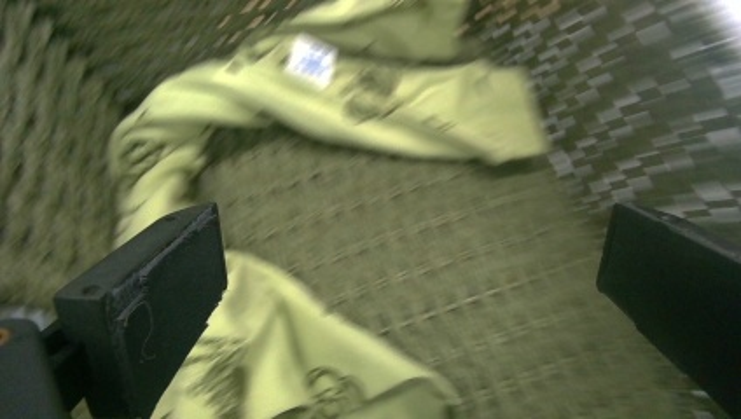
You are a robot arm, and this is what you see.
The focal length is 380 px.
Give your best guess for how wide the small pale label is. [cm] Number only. 2.8
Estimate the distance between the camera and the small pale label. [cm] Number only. 24.0
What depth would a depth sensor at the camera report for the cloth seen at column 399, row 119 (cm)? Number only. 24.0
